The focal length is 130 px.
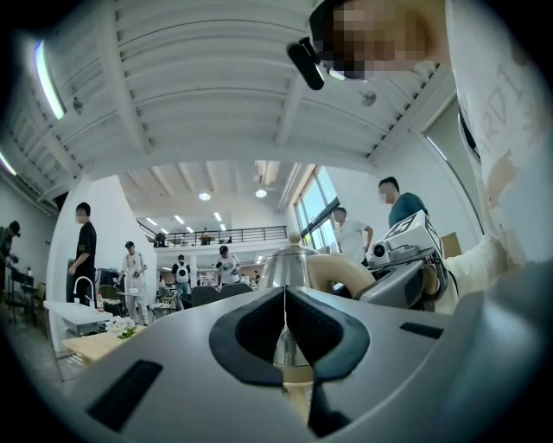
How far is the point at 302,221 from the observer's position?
6514 mm

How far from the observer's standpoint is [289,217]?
7083 mm

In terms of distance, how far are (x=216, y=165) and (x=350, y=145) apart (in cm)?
533.3

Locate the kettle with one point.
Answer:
(289,265)

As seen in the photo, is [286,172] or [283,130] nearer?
[283,130]

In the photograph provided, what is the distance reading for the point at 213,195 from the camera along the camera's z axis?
6.657 m

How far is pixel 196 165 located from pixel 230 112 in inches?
200.56

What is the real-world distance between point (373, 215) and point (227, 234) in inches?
238.44

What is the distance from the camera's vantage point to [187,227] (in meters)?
6.122

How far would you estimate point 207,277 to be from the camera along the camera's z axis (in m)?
5.301

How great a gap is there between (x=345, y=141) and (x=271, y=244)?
5.659 metres

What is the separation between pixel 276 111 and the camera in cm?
135.5

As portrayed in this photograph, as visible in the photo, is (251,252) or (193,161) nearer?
(193,161)

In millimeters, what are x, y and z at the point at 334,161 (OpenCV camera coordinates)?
(926, -1033, 2004)

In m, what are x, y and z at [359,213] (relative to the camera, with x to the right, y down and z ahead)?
(1.872, -0.211, 2.790)

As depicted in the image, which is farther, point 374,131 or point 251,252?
point 251,252

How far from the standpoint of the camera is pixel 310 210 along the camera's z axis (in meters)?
5.718

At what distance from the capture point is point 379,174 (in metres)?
2.162
